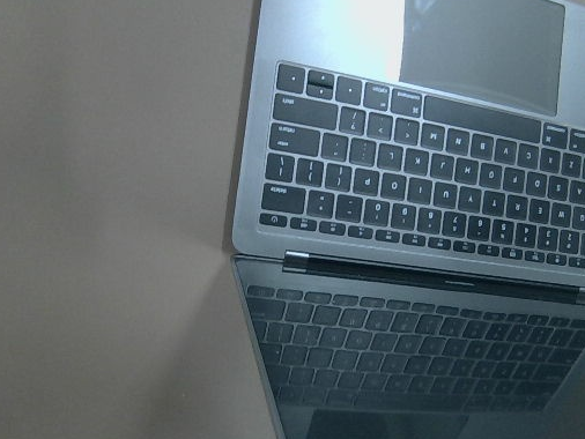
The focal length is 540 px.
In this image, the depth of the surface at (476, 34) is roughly 369 mm.
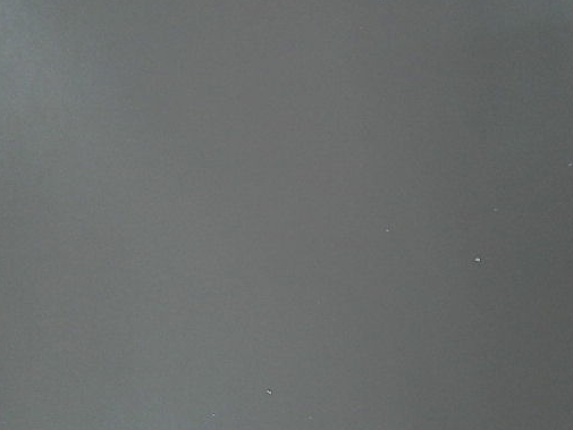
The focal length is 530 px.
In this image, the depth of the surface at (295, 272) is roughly 395 mm.
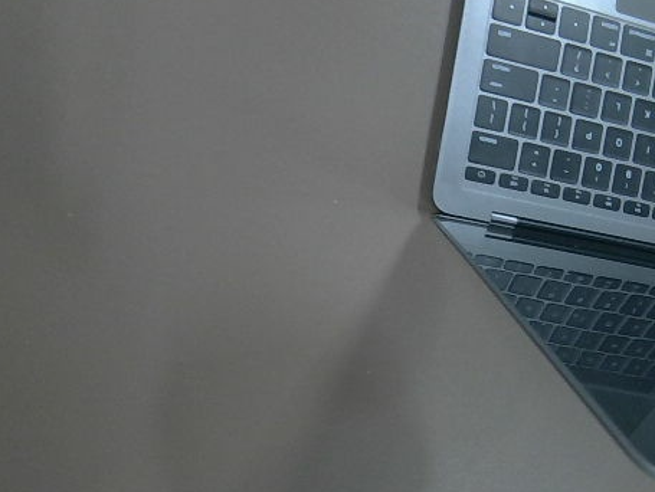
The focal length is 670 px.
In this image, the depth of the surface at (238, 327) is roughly 328 mm.
